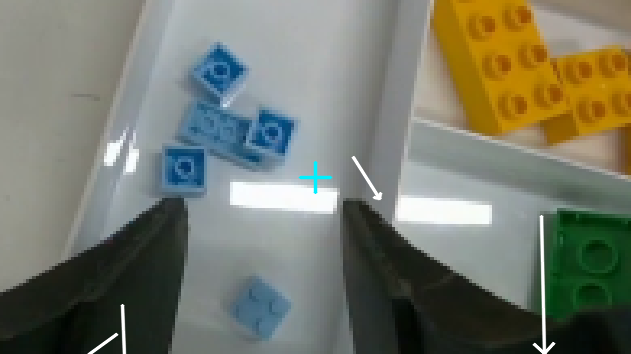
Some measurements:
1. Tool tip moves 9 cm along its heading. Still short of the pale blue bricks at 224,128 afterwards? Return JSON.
{"value": false}
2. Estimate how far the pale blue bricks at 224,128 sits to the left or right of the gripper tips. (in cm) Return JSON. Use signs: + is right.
{"right_cm": -1.9}
